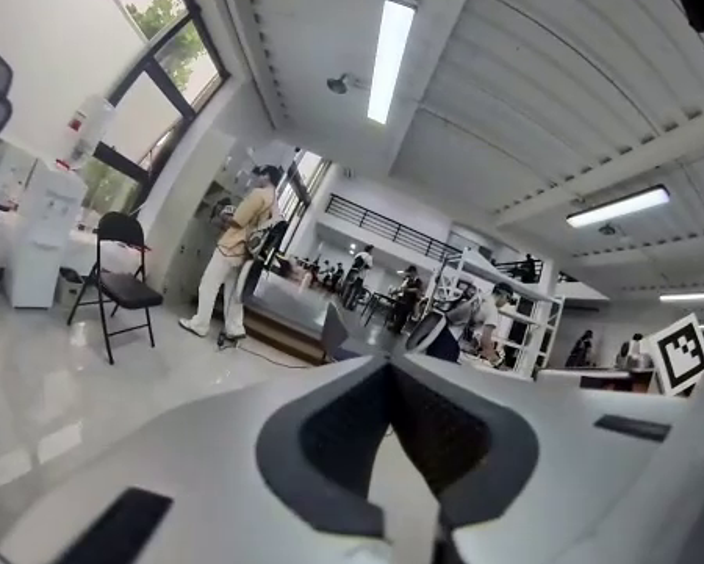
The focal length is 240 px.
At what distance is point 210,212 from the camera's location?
2148 millimetres

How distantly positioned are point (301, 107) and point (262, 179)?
4.735ft

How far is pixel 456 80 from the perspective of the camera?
1339mm

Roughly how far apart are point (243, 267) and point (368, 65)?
208.9 cm

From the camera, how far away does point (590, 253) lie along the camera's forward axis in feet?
8.88

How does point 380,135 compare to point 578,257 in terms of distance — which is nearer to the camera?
point 380,135

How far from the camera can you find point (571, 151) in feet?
4.50

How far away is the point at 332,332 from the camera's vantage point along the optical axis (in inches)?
74.48

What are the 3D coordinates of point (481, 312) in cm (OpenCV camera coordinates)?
(108.8, 29.0, 185.5)

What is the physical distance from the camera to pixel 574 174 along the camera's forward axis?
63.00 inches

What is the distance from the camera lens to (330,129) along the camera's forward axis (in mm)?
2753

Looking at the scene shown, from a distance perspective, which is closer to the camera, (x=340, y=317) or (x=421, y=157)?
(x=340, y=317)

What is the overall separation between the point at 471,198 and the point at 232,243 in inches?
122.48

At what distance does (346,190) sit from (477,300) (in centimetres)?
382.8

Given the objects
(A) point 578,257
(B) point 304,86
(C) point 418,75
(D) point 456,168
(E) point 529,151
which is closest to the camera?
(C) point 418,75

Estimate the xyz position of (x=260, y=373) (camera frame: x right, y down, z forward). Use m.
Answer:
(-0.757, 0.769, 1.908)

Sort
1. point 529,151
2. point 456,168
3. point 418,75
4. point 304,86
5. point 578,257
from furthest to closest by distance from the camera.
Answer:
point 578,257, point 456,168, point 304,86, point 529,151, point 418,75

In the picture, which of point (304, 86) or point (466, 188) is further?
point (466, 188)

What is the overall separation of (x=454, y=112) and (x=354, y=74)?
40.34 inches

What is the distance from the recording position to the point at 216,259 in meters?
1.92

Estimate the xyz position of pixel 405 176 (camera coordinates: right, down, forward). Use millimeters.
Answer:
(780, -1538, 3145)

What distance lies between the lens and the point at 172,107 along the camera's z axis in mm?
1645

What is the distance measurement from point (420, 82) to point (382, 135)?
3.548ft
